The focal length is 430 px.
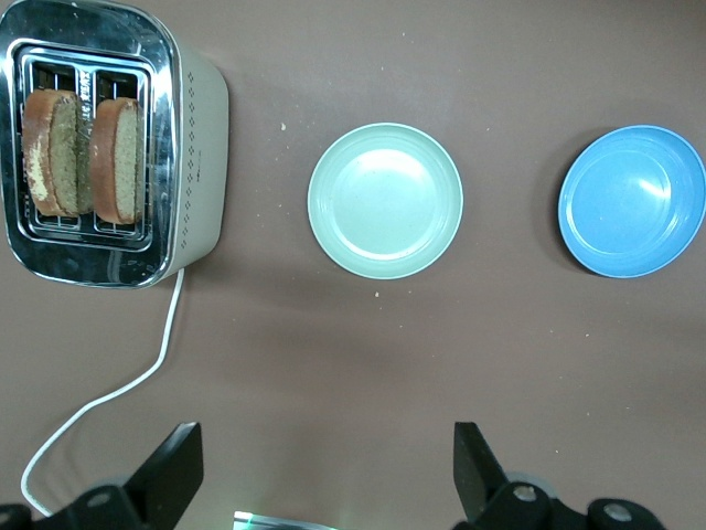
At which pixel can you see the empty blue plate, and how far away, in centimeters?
(630, 201), 56.9 centimeters

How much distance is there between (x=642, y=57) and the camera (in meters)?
0.540

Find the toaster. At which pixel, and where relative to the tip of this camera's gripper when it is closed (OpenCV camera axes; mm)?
[198,166], offset (-151, -168, 269)

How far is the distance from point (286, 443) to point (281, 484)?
0.239 ft

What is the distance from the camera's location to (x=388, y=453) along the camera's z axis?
0.651 meters

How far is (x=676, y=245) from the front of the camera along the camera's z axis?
0.569 meters

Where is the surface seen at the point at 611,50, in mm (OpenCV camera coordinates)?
(323, -278, 537)

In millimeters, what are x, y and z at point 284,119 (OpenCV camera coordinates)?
(-93, -191, 544)

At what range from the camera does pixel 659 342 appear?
0.623 metres

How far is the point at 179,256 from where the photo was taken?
427 mm

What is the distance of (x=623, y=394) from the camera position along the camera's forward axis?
64.0 cm

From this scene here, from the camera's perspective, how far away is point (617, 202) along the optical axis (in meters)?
0.569

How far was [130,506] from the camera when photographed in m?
0.101

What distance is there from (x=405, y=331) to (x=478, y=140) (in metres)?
0.277

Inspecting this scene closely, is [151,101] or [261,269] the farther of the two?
[261,269]

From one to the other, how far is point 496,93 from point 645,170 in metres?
0.225

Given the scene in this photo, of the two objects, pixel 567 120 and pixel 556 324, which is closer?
pixel 567 120

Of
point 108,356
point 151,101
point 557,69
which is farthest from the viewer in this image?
point 108,356

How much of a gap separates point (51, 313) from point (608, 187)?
780mm

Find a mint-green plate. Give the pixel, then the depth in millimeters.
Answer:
(385, 201), 562 millimeters
